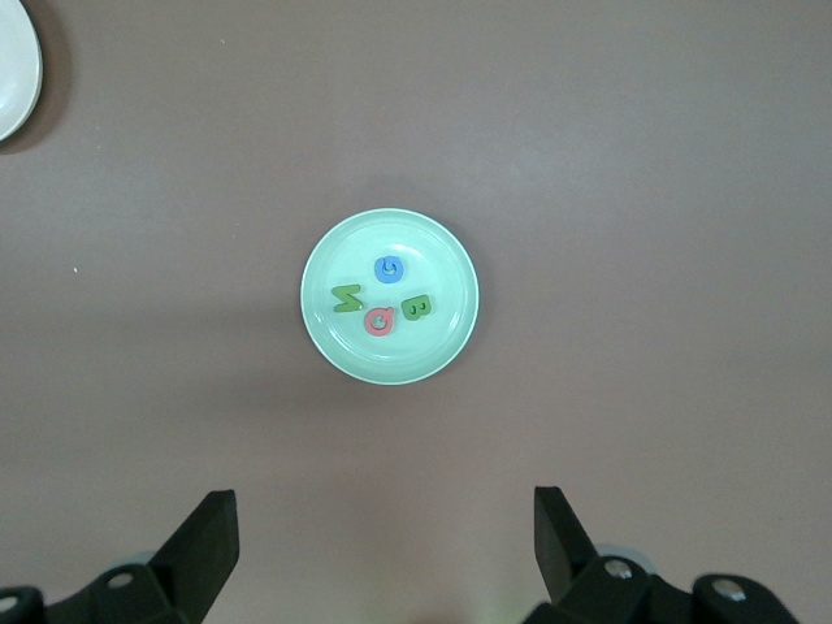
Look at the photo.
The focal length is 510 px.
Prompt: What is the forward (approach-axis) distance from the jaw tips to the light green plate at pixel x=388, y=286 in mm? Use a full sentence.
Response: In the pointing direction, the distance still to close between the jaws and the light green plate is 426 millimetres.

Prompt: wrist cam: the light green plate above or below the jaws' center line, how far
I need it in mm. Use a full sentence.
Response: The TCP, moving up or down in the tool frame to center on the light green plate, needs to go 42 millimetres up.

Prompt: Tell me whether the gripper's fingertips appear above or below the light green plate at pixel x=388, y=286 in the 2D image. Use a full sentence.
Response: The gripper's fingertips appear below the light green plate at pixel x=388, y=286 in the 2D image.

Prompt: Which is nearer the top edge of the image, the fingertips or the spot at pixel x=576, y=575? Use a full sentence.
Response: The fingertips are nearer the top of the image than the spot at pixel x=576, y=575.

